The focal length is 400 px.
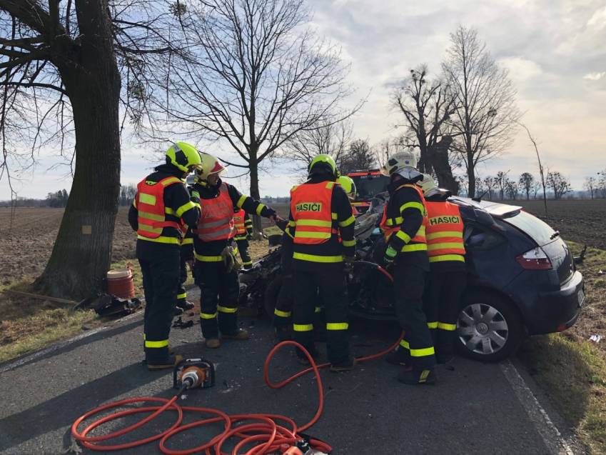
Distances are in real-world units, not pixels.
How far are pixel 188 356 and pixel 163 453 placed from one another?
1728 mm

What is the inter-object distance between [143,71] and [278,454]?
7.33 m

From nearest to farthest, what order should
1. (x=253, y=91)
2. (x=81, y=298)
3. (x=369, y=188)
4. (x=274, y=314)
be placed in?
(x=274, y=314), (x=81, y=298), (x=369, y=188), (x=253, y=91)

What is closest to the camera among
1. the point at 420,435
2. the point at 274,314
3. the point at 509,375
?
the point at 420,435

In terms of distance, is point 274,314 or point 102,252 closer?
point 274,314

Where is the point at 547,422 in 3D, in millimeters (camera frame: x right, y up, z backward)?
(1811, -1441, -2953)

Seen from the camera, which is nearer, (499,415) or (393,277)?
(499,415)

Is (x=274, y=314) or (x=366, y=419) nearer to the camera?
(x=366, y=419)

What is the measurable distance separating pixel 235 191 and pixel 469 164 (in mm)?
22042

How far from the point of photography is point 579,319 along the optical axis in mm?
5012

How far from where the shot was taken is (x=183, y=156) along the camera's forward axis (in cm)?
413

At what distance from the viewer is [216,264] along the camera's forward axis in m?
4.59

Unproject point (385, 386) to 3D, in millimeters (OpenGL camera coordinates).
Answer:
(747, -1435, -3601)

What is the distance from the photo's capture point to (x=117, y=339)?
197 inches

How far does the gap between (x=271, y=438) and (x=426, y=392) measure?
1.52 meters

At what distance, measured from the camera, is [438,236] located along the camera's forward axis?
397cm

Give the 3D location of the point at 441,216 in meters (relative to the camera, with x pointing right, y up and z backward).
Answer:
(1.39, 0.11, -4.02)

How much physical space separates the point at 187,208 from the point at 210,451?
2190 millimetres

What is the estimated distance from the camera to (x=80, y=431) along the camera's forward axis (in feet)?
9.83

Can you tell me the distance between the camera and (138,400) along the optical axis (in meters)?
3.38

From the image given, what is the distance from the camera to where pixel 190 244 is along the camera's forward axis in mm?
4986

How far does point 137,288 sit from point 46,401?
4387 millimetres

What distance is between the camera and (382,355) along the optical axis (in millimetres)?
4210
